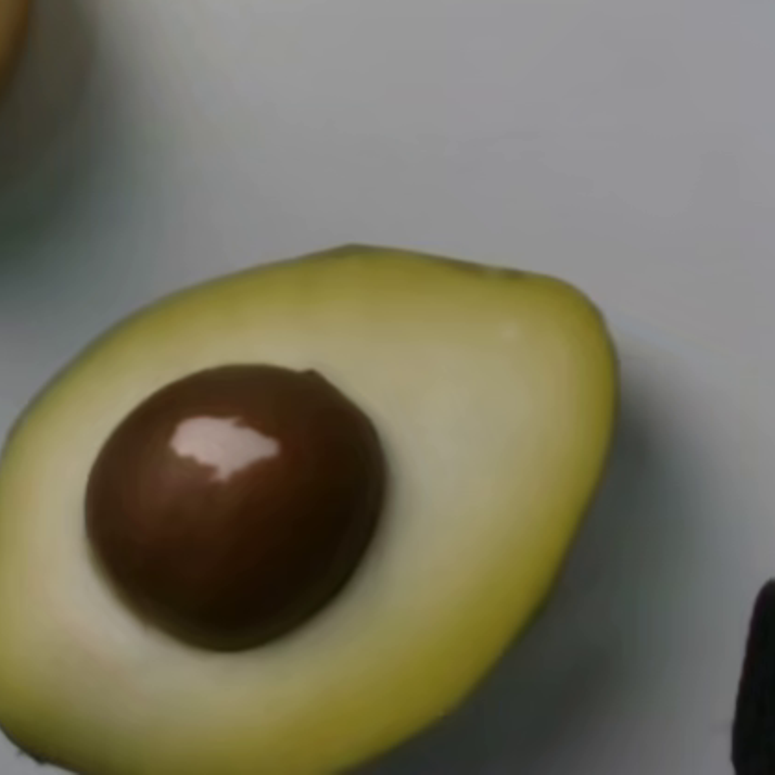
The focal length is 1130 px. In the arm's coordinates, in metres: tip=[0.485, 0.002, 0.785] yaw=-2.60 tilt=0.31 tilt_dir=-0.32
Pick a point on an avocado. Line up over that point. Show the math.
Avocado: at (304, 497)
Where the gripper would land: (313, 555)
Gap right in the picture ≈ -0.001 m
Gap up in the picture ≈ 0.006 m
Picture right, in the arm's axes = (cos(yaw), sin(yaw)) = (cos(-2.60), sin(-2.60)) = (-0.857, -0.516)
Picture up, in the arm's axes = (-sin(yaw), cos(yaw)) = (0.516, -0.857)
Move = gap right × picture right + gap up × picture up = -0.001 × (-0.857, -0.516) + 0.006 × (0.516, -0.857) = (0.004, -0.005) m
Target = tip + move = (0.485, 0.002) + (0.004, -0.005) = (0.489, -0.003) m
Length of the move = √(0.004² + (-0.005)²) = 0.006 m
Lined up to begin with (within 0.02 m)? 0.006 < 0.02, so yes
